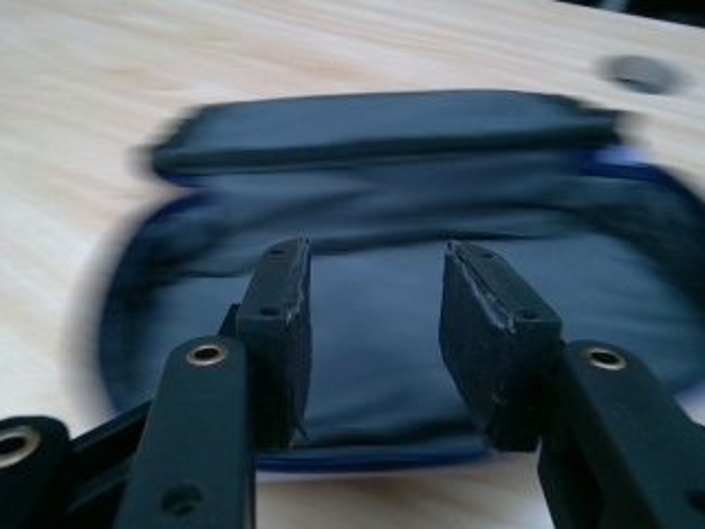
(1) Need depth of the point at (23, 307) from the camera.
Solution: About 200 mm.
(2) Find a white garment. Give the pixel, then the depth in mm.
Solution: I can't find the white garment in this picture.
